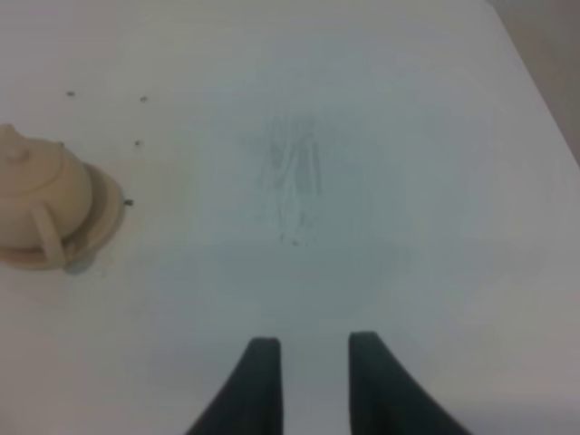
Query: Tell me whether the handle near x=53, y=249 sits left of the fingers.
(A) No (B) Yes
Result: B
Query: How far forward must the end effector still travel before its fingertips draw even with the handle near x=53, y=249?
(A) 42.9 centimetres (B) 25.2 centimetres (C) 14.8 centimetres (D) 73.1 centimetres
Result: B
